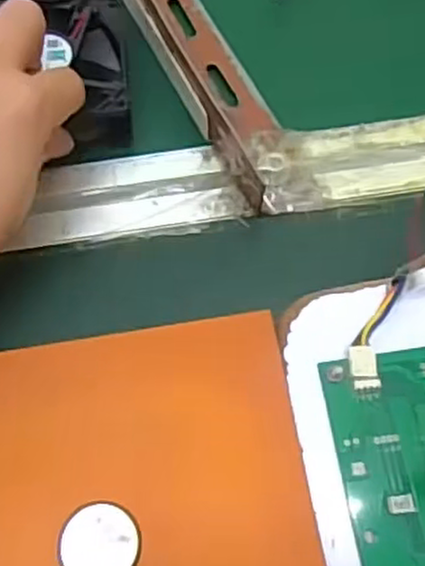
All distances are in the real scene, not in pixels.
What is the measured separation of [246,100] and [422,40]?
25.0 cm

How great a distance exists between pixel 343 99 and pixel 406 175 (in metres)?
0.238

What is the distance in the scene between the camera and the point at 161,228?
341mm

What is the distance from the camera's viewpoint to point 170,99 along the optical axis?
14.70 inches

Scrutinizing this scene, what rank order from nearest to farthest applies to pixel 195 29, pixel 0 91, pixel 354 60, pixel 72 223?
pixel 0 91
pixel 72 223
pixel 195 29
pixel 354 60

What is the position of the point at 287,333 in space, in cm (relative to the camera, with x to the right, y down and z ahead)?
(3.1, 2.1, 30.2)

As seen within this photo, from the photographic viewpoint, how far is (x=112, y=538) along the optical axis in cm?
26.6

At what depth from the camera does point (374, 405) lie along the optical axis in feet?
0.947

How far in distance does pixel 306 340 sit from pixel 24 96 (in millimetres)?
151

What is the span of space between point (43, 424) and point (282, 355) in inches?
4.00

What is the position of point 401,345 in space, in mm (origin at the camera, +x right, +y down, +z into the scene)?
(79, 26, 300)

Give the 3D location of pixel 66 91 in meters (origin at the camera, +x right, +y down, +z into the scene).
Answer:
(-0.063, -0.082, 0.303)

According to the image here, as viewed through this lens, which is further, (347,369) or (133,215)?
(133,215)

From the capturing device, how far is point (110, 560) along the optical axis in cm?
26.2

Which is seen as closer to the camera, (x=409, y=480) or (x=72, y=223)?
(x=409, y=480)

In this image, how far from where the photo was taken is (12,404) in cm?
29.1

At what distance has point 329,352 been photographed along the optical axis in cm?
29.7

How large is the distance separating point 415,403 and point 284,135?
14.6cm

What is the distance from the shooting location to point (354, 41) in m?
0.557

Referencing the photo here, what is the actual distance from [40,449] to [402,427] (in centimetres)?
14.5

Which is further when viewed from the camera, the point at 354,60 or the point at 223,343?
the point at 354,60

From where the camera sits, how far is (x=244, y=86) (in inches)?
14.63

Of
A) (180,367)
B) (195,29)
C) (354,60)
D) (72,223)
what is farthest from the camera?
(354,60)
